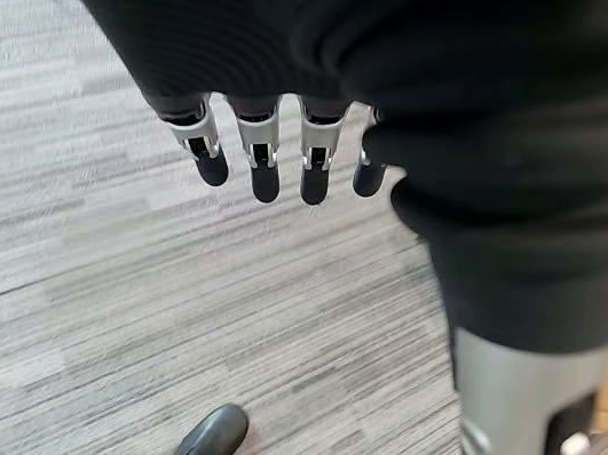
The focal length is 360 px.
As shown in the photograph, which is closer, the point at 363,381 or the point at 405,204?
the point at 405,204

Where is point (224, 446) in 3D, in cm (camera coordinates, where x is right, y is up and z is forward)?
(-11.2, -31.2, 50.0)

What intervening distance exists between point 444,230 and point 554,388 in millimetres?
40

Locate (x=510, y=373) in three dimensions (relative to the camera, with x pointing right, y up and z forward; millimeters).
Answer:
(44, -31, 77)

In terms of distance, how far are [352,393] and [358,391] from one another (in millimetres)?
12

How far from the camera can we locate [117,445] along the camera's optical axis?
48.4 centimetres

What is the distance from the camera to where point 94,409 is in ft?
1.61

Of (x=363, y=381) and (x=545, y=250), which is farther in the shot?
(x=363, y=381)

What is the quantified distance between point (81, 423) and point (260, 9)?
0.60 metres

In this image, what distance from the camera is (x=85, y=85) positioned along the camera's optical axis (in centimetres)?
62.8

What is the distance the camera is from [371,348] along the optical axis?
0.60 metres

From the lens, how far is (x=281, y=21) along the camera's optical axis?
6.5 cm

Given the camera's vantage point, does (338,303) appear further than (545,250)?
Yes

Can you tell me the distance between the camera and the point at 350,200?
0.69 metres

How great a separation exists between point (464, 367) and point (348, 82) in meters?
0.07

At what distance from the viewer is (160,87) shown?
0.09 metres

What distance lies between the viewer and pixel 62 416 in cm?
48.2

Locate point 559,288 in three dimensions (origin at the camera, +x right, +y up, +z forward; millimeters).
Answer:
(45, -11, 65)

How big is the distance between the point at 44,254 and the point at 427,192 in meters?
0.63

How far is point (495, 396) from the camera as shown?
0.08 meters

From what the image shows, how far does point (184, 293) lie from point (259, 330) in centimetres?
13.3
